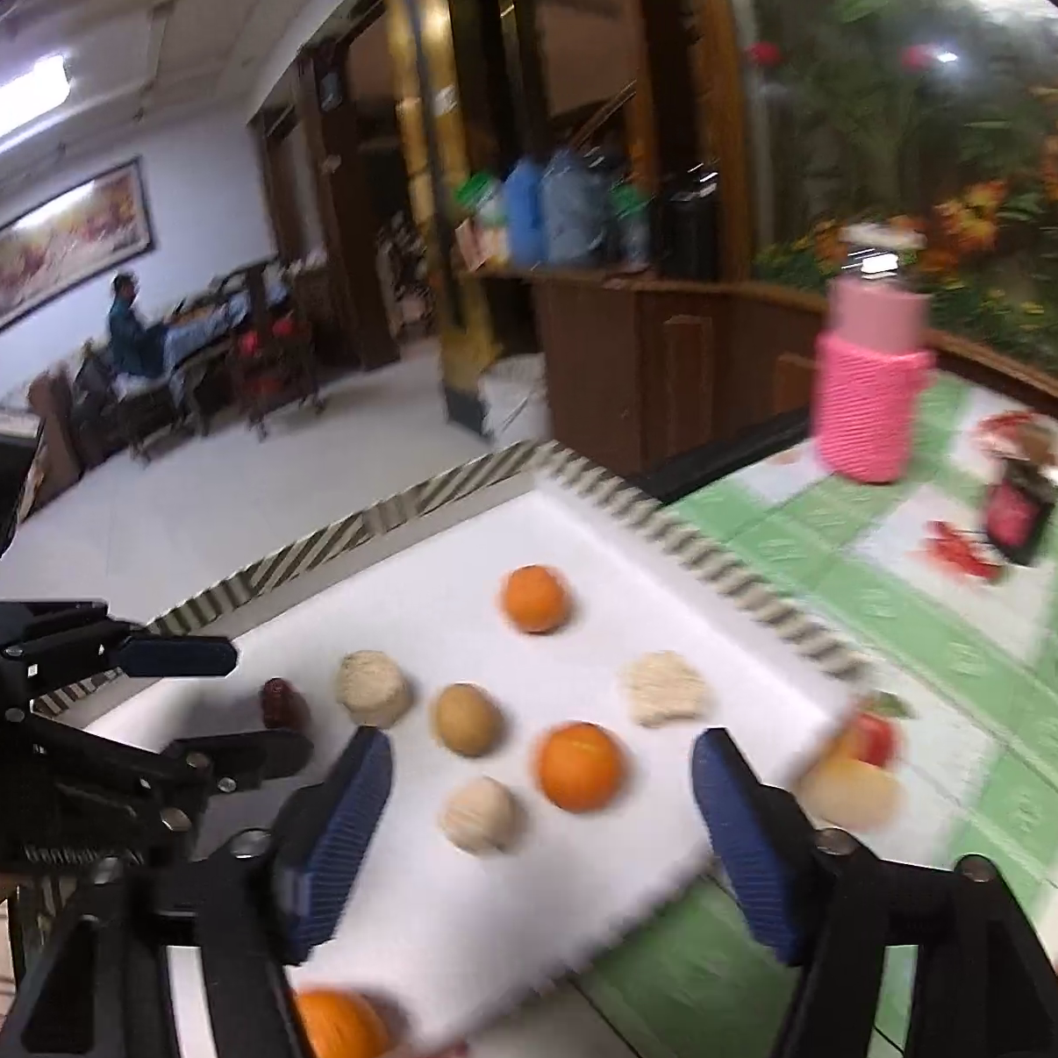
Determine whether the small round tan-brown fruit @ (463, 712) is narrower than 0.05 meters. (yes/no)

Yes

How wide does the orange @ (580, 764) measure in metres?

Around 0.031 meters

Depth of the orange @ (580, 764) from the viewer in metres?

Around 0.172 meters

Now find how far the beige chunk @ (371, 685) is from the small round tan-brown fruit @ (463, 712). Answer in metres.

Around 0.043 meters

